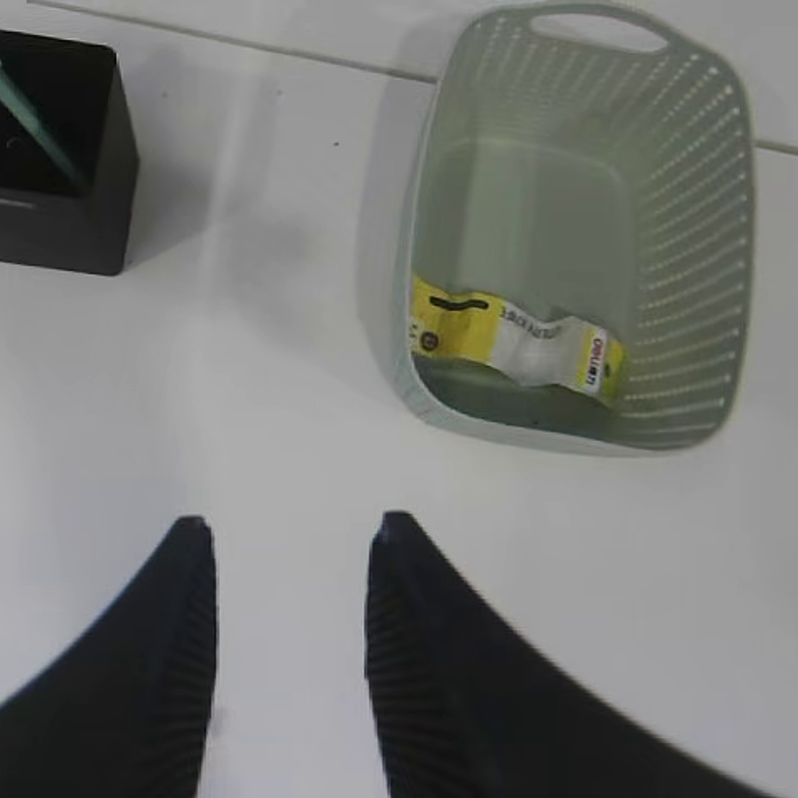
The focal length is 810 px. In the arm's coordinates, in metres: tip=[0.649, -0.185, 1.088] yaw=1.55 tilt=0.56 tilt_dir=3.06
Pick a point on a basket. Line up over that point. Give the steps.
Basket: pixel (717, 251)
Spot straight below the gripper: (254, 494)
Gap right in the picture ≈ 0.223 m
Gap up in the picture ≈ 0.115 m
Picture right, in the arm's axes = (cos(yaw), sin(yaw)) = (cos(1.55), sin(1.55)) = (0.021, 1.000)
Picture up, in the arm's axes = (-sin(yaw), cos(yaw)) = (-1.000, 0.021)
Move = gap right · picture right + gap up · picture up = 0.223 · (0.021, 1.000) + 0.115 · (-1.000, 0.021) = (-0.110, 0.225) m
New position = tip + move = (0.649, -0.185) + (-0.110, 0.225) = (0.539, 0.040) m
Distance to move = √((-0.110)² + 0.225²) = 0.250 m
Lined up before the move (within 0.02 m)? 0.250 ≥ 0.02, so no
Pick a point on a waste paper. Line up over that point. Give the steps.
Waste paper: pixel (517, 338)
Spot straight below the gripper: (254, 494)
Gap right in the picture ≈ 0.142 m
Gap up in the picture ≈ 0.082 m
Picture right, in the arm's axes = (cos(yaw), sin(yaw)) = (cos(1.55), sin(1.55)) = (0.021, 1.000)
Picture up, in the arm's axes = (-sin(yaw), cos(yaw)) = (-1.000, 0.021)
Move = gap right · picture right + gap up · picture up = 0.142 · (0.021, 1.000) + 0.082 · (-1.000, 0.021) = (-0.079, 0.144) m
New position = tip + move = (0.649, -0.185) + (-0.079, 0.144) = (0.570, -0.041) m
Distance to move = √((-0.079)² + 0.144²) = 0.164 m
Lined up before the move (within 0.02 m)? 0.164 ≥ 0.02, so no
